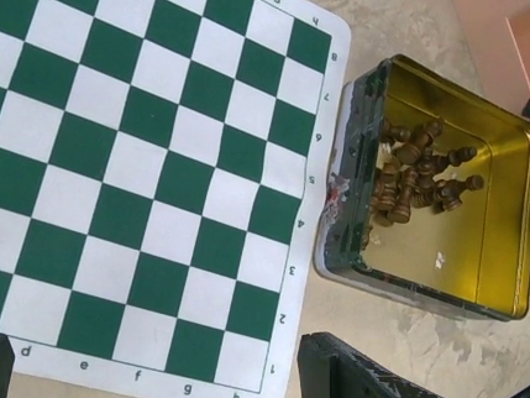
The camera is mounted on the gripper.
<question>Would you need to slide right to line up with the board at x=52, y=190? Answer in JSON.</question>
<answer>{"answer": false}</answer>
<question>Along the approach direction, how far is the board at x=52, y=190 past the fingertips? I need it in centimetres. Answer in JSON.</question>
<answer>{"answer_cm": 17.8}</answer>
